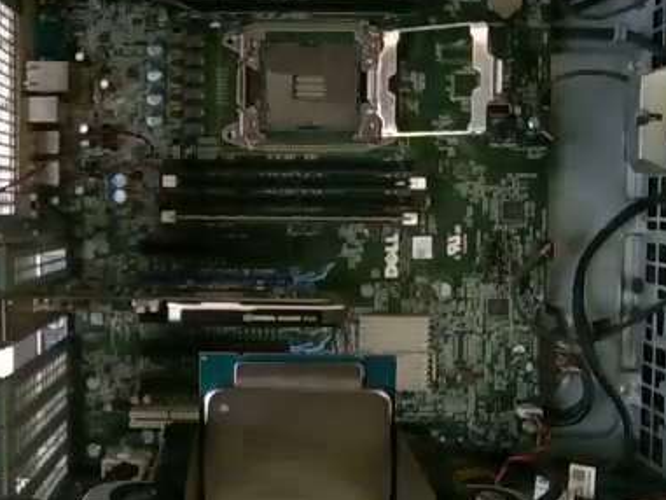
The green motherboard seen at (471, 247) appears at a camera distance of 42.7 centimeters.
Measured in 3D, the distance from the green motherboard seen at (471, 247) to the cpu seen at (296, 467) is 28.8 centimeters.
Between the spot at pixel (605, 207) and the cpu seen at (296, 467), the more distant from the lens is the spot at pixel (605, 207).
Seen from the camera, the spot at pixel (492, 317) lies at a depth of 43.0 centimeters.
